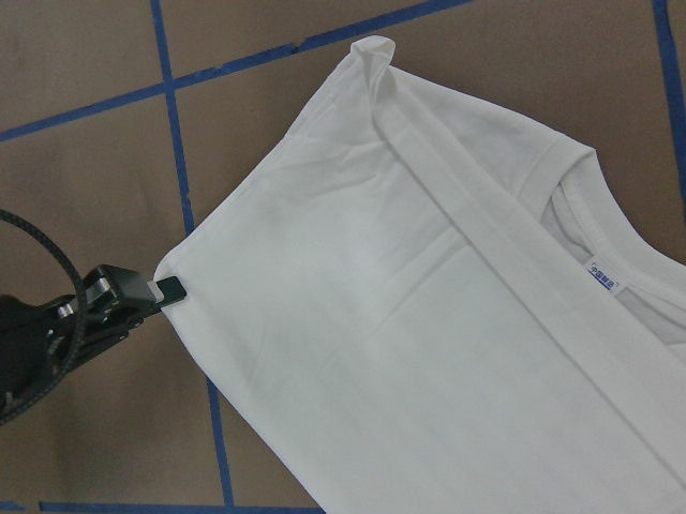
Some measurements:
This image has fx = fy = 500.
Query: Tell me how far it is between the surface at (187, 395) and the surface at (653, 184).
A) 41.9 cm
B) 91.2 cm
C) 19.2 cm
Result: A
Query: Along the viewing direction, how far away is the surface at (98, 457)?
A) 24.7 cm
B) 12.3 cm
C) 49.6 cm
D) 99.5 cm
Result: C
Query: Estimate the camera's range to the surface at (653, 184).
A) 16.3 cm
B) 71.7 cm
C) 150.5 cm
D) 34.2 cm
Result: D
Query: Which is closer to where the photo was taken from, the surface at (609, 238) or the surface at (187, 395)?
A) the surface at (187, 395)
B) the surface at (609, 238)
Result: B
